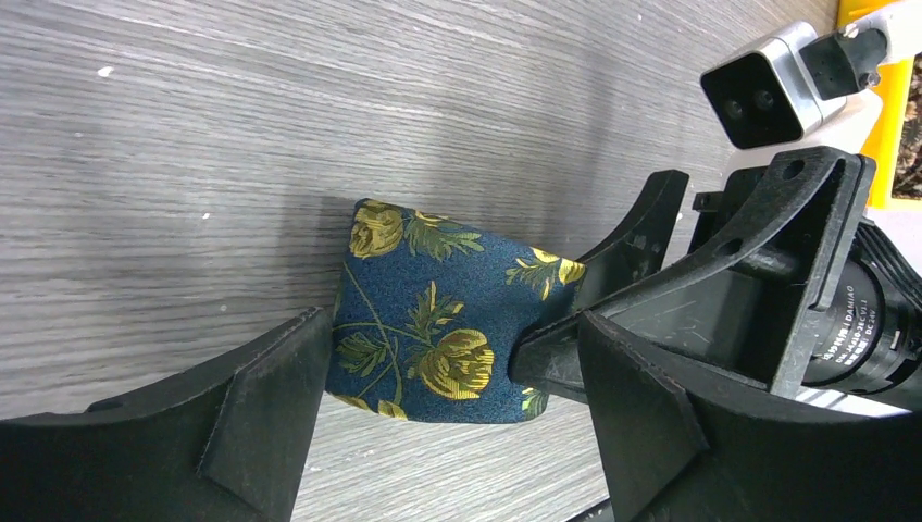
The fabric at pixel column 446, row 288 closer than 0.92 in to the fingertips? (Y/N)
Y

